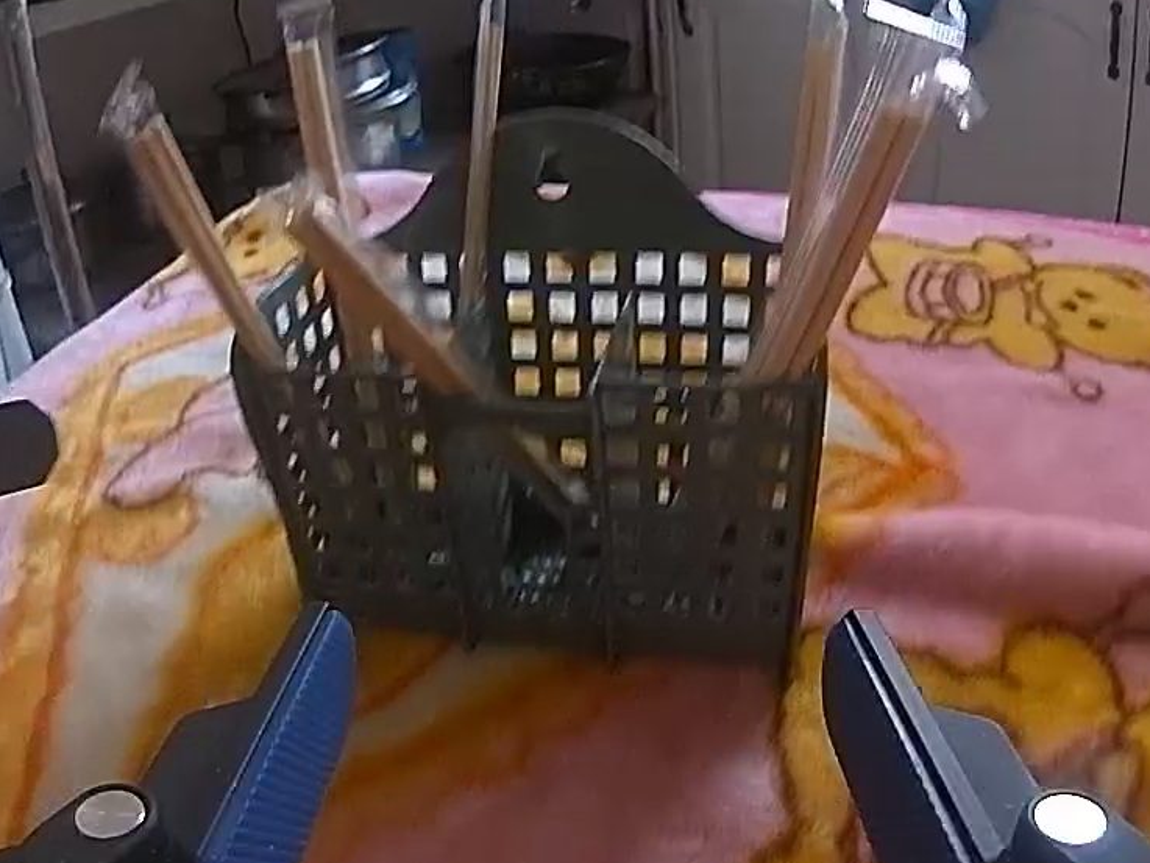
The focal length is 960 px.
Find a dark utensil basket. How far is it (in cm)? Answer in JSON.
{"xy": [618, 317], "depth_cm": 30.1}
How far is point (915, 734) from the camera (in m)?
0.090
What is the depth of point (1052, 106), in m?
1.347
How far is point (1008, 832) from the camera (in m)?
0.075
